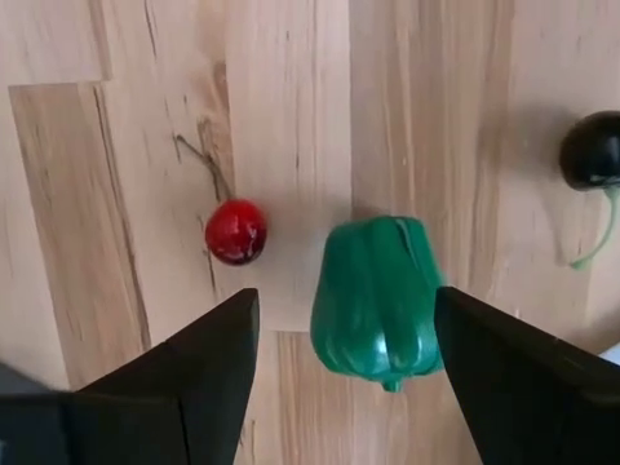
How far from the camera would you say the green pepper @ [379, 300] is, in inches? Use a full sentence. Looking through the camera, the green pepper @ [379, 300] is about 4.9in away.
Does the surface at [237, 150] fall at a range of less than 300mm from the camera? yes
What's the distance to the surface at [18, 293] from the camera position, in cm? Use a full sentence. The surface at [18, 293] lies at roughly 18.7cm from the camera.
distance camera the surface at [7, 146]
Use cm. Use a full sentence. From the lens, the surface at [7, 146] is about 16.9cm away.
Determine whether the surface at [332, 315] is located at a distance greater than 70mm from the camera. yes
